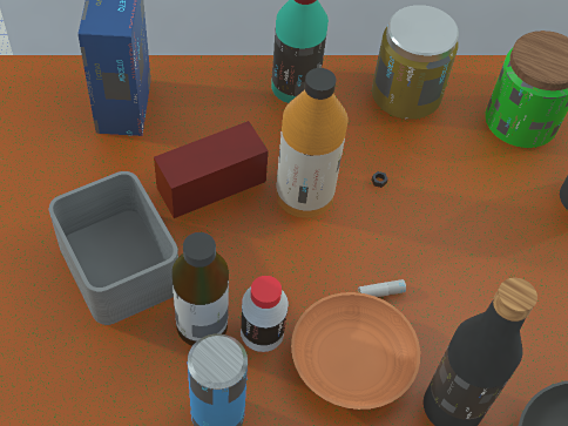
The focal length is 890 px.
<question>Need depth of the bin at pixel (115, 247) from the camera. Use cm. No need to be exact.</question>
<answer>99 cm</answer>
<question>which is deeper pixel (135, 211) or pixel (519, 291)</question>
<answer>pixel (135, 211)</answer>
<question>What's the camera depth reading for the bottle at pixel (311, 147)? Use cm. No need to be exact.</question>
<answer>92 cm</answer>
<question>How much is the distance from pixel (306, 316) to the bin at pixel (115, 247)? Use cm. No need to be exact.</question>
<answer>23 cm</answer>
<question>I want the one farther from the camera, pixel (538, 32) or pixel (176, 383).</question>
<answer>pixel (538, 32)</answer>
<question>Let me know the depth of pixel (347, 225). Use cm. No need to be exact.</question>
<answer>103 cm</answer>
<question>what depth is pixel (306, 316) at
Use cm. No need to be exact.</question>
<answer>93 cm</answer>
